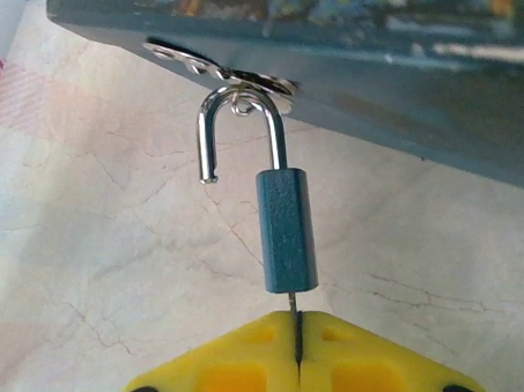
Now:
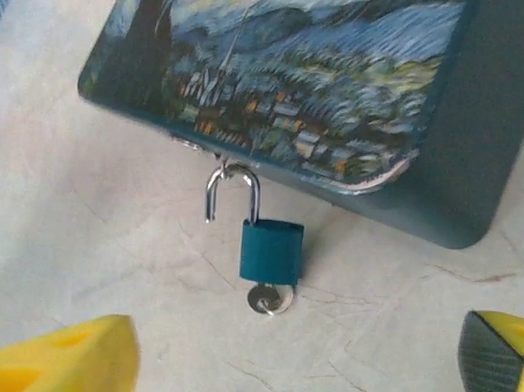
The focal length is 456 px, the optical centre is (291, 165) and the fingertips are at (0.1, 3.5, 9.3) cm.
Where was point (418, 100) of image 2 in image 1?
out of view
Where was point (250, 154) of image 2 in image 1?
[263, 34]
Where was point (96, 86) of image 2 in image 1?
out of view
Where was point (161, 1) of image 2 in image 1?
out of view
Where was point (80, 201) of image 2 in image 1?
[99, 164]
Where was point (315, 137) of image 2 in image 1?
out of view
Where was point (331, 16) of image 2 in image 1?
out of view
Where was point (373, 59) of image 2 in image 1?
out of view
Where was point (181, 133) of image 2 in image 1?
[160, 34]
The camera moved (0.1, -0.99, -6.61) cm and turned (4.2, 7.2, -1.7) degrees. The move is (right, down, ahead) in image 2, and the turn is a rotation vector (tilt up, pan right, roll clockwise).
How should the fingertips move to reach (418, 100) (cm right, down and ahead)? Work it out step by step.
Same point in image 1: out of view, so can't triangulate
Estimated depth ≈ 9.9 cm
Right of the camera = (x - centre x) × depth / focal length = (418 - 291) × 9.9 / 456 = 2.8 cm
Down from the camera = (y - centre y) × depth / focal length = (100 - 165) × 9.9 / 456 = -1.4 cm
Offset = (right, down, depth) - fingertips = (2.8, -1.4, 9.9) - (0.1, 3.5, 9.3) = (2.7, -4.9, 0.6) cm
Between the fingers? no
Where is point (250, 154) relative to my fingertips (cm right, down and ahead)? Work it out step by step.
Same point in image 1: (263, 34)
Lens distortion: small
Corrected for the turn = (263, 34) rotated by (-4.2, -7.2, 1.7) degrees = (209, 66)
Parallax in y = 66 - 154 = -88 px
Pixels from centre = 66 - 165 = -99 px
Depth = (focal length × move down - pixels from centre × move ahead) / parallax = (456 × (-0.99) - (-99) × (-6.61)) / (-88) = (-451.44 - 654.39) / (-88) = -1105.83 / (-88) = 12.6 cm
Right of the camera = (x - centre x) × depth / focal length = (250 - 291) × 12.6 / 456 = -1.1 cm
Down from the camera = (y - centre y) × depth / focal length = (154 - 165) × 12.6 / 456 = -0.3 cm
Offset = (right, down, depth) - fingertips = (-1.1, -0.3, 12.6) - (0.1, 3.5, 9.3) = (-1.2, -3.8, 3.3) cm
Between the fingers? no
